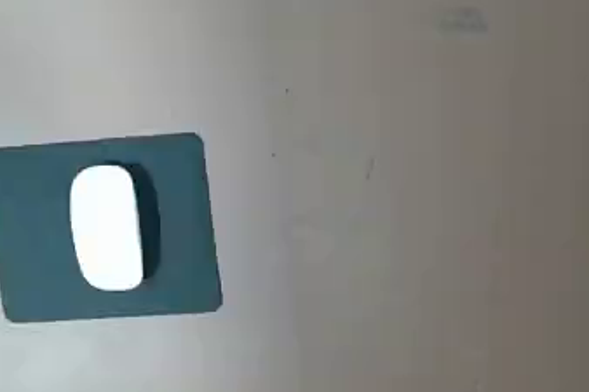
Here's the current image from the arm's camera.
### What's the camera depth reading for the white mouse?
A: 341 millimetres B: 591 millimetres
B

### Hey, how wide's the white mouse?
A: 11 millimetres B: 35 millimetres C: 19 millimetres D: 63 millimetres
D

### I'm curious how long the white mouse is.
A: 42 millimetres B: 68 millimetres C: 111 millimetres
C

